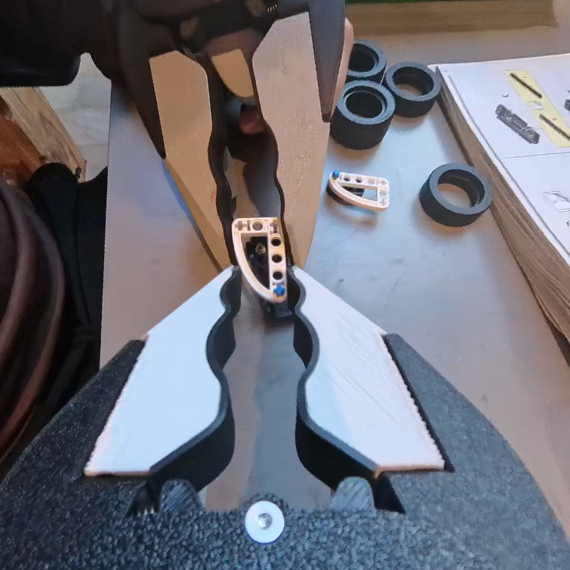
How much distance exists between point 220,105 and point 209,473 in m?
0.148

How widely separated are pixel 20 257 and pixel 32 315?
0.137ft

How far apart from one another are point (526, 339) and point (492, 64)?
0.225 m

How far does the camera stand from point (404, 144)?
0.263 metres

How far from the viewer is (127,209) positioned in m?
0.221

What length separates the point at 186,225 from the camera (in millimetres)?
220

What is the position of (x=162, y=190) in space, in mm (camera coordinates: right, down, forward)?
(-84, -63, 229)

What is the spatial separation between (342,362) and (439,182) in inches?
8.10

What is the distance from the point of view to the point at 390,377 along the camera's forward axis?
83 millimetres

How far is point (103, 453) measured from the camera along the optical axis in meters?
0.062

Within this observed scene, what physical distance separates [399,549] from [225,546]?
0.025m

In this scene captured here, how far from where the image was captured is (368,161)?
0.833 ft

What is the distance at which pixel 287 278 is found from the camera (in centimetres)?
13.9

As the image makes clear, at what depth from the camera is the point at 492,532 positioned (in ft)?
0.176

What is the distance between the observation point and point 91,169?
40.78 inches

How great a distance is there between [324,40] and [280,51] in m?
0.017

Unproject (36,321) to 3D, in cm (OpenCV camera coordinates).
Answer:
(-18.8, 2.8, 24.3)

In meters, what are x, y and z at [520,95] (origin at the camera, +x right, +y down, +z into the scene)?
(0.177, -0.142, 0.277)
